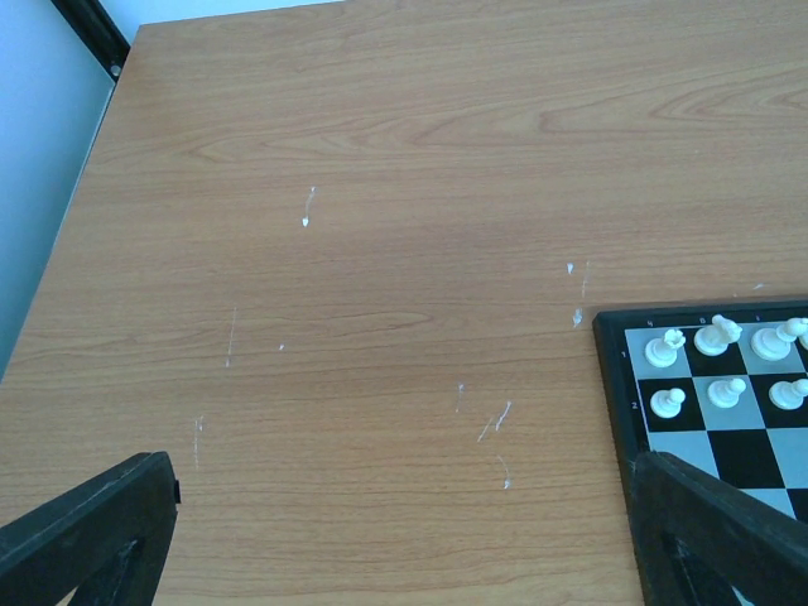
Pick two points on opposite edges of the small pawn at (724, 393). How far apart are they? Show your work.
True size ≈ 1.8 cm
Endpoints: (709, 396), (742, 391)
Apparent size = √((742 − 709)² + (396 − 391)²) = 33 px
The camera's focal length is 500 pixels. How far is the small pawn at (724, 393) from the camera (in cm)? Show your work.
Distance from the camera = focal length × true size / apparent size = 500 × 1.8 / 33 = 27.3 cm
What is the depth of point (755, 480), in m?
0.263
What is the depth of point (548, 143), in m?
0.402
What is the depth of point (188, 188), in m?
0.429
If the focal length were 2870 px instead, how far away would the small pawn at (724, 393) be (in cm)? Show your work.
Distance from the camera = focal length × true size / apparent size = 2870 × 1.8 / 33 = 156.5 cm
